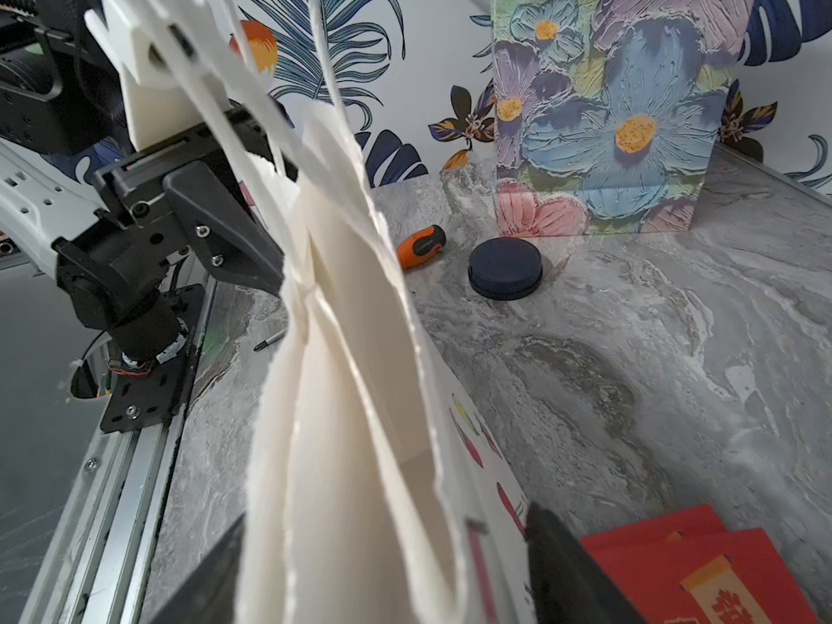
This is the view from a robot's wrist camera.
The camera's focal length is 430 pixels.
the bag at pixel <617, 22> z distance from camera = 38.4 centimeters
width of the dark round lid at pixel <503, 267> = 7.8 centimeters
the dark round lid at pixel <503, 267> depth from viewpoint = 47.3 centimeters
